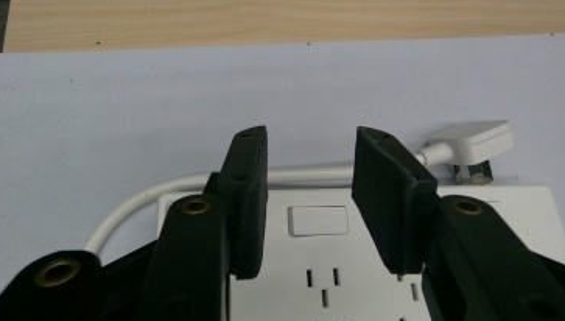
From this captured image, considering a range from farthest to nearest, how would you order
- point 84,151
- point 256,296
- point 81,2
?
1. point 81,2
2. point 84,151
3. point 256,296

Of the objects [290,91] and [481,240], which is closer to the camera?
[481,240]

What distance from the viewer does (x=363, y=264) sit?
0.530 ft

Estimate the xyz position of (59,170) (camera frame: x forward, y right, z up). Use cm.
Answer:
(18.4, -12.0, -0.5)

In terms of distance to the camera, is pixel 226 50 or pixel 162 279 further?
pixel 226 50

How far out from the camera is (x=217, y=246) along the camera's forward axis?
0.063m

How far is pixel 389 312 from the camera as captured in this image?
0.156 metres

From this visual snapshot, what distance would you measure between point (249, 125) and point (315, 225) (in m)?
0.075

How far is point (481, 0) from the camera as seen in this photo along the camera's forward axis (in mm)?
285

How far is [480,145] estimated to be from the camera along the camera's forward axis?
0.179 meters

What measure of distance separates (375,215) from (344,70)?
0.492 feet

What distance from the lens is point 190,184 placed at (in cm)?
18.4

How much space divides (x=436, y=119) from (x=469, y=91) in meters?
0.036

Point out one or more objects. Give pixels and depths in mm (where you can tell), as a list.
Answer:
- plug (472, 137): 178 mm
- cord (136, 200)
- strip (324, 276): 158 mm

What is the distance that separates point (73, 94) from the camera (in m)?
0.198

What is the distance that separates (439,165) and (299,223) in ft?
0.339

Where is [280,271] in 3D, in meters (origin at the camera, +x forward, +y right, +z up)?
(0.157, -0.001, -0.051)

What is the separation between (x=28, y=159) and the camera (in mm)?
184
